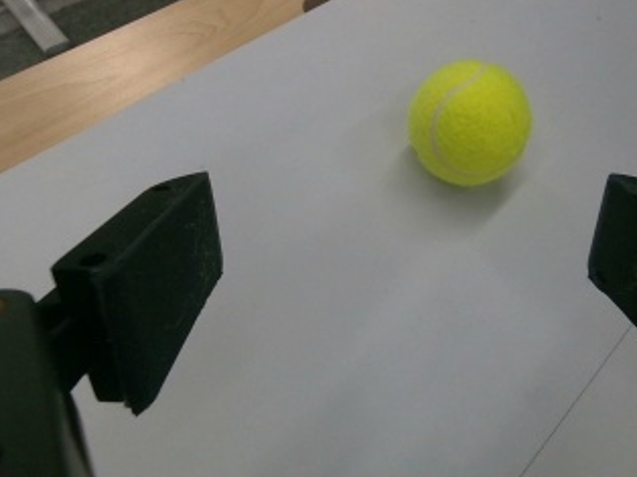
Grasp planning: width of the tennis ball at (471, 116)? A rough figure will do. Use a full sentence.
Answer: Edge to edge, the tennis ball at (471, 116) spans 6 centimetres.
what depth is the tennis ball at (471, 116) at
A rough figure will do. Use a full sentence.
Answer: From the viewpoint of this photo, the tennis ball at (471, 116) is 21 centimetres away.
